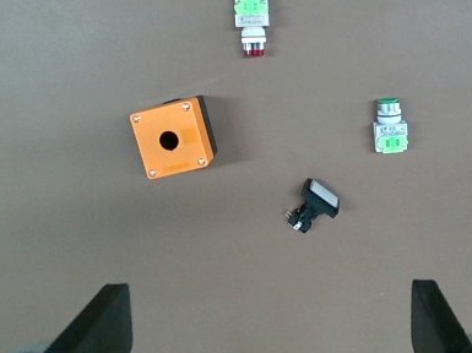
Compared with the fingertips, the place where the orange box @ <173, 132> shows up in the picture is higher.
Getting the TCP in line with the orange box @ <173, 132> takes 13.8 centimeters left and 0.7 centimeters up.
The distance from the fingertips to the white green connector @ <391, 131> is 41.4 centimeters.
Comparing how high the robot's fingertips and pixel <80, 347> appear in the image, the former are higher.
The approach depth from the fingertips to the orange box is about 37.4 centimeters.
